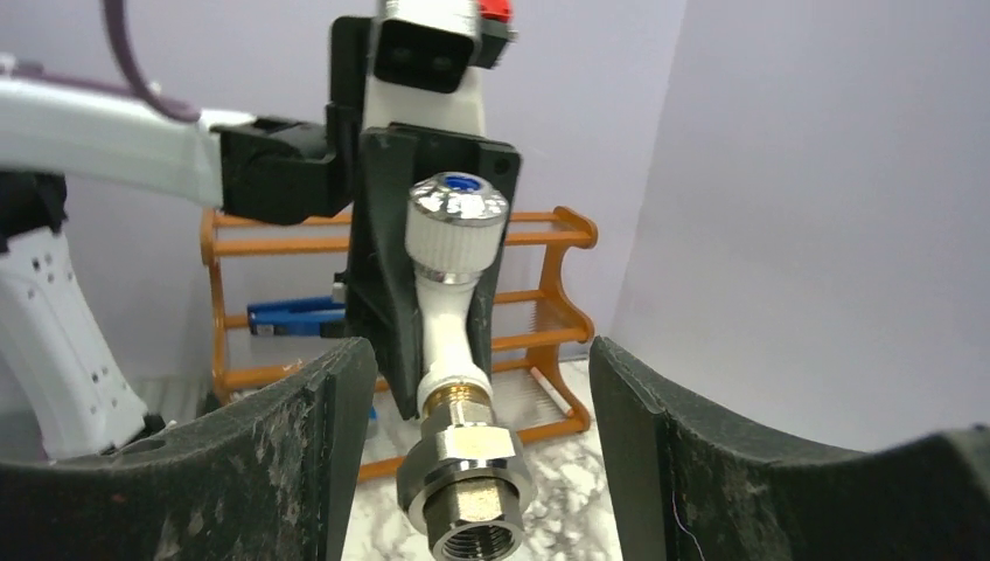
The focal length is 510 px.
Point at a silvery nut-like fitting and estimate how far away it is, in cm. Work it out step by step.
Pixel: (459, 209)
Edges: (450, 282), (462, 173)
Size in the image = sqrt((462 - 450)**2 + (282 - 173)**2) = 110 px
Physical size ~ 4.4 cm
Depth = focal length * physical size / size in the image = 510 * 4.4 / 110 = 20.4 cm
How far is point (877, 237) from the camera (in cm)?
57.6
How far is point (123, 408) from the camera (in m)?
0.451
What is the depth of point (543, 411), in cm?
80.4
